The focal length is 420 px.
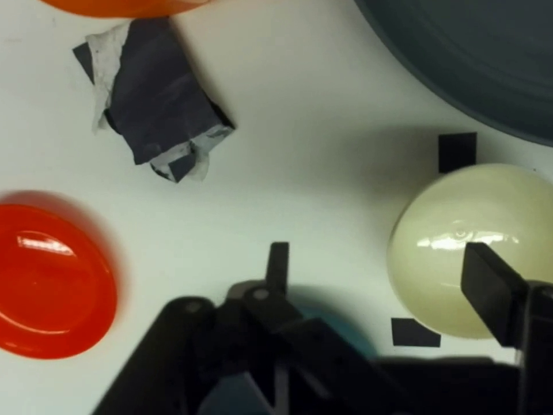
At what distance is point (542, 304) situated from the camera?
0.111m

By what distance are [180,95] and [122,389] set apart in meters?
0.148

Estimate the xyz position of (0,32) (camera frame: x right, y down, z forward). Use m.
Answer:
(-0.132, -0.084, 0.209)

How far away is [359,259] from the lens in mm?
227

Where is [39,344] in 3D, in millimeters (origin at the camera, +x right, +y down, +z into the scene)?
(-139, 81, 256)

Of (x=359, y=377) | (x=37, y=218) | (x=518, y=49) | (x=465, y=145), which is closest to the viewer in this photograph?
(x=359, y=377)

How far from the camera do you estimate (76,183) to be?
0.756ft

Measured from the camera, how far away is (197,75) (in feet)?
0.674

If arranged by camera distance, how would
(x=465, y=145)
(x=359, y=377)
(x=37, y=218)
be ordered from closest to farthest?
(x=359, y=377) → (x=465, y=145) → (x=37, y=218)

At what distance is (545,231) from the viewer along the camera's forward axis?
0.199 meters

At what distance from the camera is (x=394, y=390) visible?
0.246ft

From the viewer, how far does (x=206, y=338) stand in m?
0.108

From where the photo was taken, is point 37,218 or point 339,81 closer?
point 339,81

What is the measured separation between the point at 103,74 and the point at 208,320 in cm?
14.9

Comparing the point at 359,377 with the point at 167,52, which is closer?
the point at 359,377

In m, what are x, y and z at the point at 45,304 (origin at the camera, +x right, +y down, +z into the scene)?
(-0.133, 0.056, 0.250)

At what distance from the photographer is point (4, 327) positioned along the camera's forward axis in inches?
9.98

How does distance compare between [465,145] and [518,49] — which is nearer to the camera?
[518,49]

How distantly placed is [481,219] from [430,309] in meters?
0.051

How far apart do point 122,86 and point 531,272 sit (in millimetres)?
220

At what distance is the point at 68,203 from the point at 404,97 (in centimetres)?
18.4

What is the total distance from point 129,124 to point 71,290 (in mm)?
104

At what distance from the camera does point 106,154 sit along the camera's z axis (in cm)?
22.3
